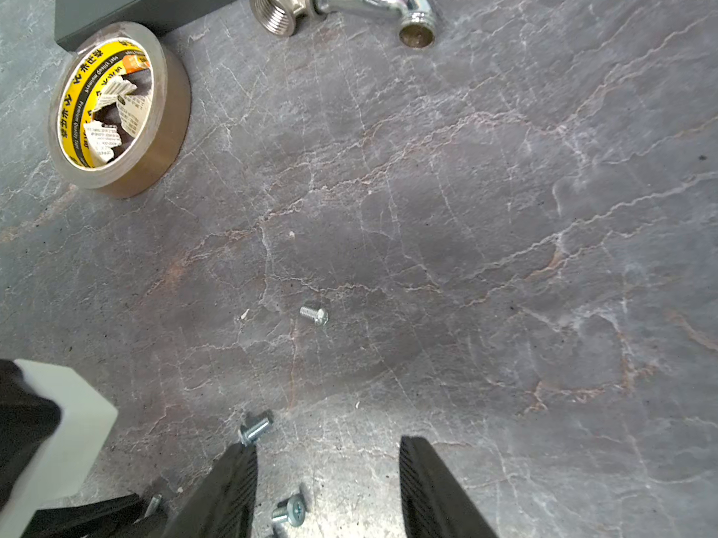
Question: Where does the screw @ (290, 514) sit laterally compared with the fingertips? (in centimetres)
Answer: 1.9 cm to the left.

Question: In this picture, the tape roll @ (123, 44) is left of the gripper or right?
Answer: Left.

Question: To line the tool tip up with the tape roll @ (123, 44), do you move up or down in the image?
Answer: Up.

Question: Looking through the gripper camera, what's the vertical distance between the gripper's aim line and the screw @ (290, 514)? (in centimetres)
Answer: 7.8 cm down.

